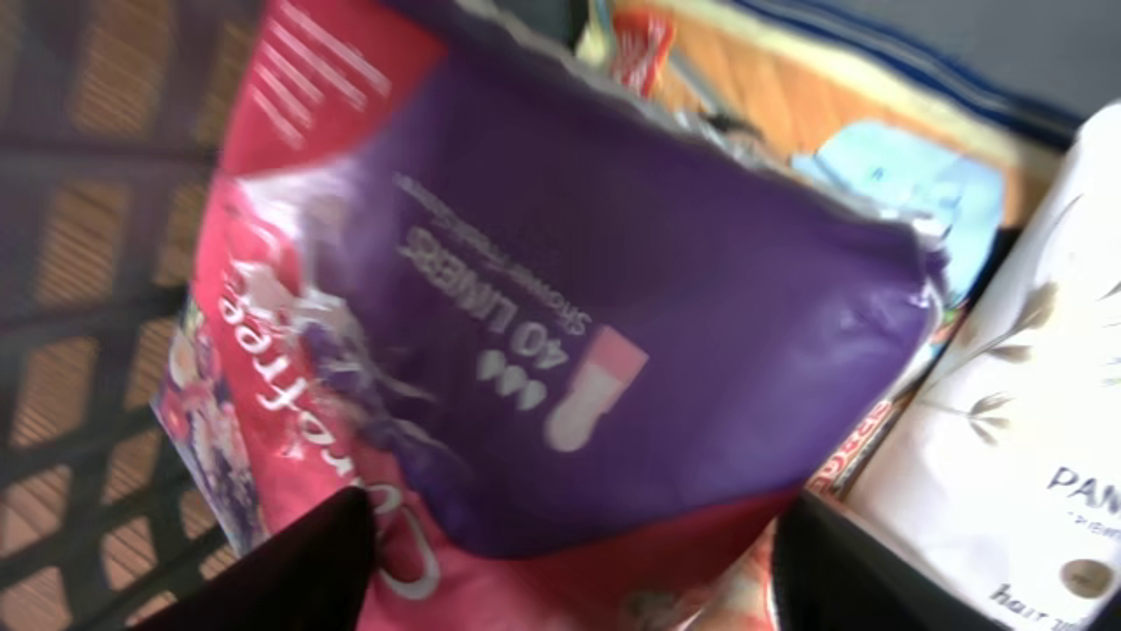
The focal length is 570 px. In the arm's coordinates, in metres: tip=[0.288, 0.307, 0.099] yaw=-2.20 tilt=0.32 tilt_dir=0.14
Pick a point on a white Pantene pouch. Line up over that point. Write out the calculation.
White Pantene pouch: pixel (987, 493)
Where the gripper would land: (556, 518)
Gap right in the picture ≈ 0.086 m
Gap up in the picture ≈ -0.011 m (measured parallel to the ground, though from here the point appears above the landing spot)
Picture right, in the arm's axes = (cos(yaw), sin(yaw)) = (cos(-2.20), sin(-2.20)) = (-0.589, -0.808)
Picture up, in the arm's axes = (-sin(yaw), cos(yaw)) = (0.808, -0.589)
Move = gap right · picture right + gap up · picture up = 0.086 · (-0.589, -0.808) + (-0.011) · (0.808, -0.589) = (-0.060, -0.063) m
Goal = tip + move = (0.288, 0.307) + (-0.060, -0.063) = (0.228, 0.244) m
Distance to move = √((-0.060)² + (-0.063)²) = 0.087 m
Lined up already (within 0.02 m)? 0.087 ≥ 0.02, so no
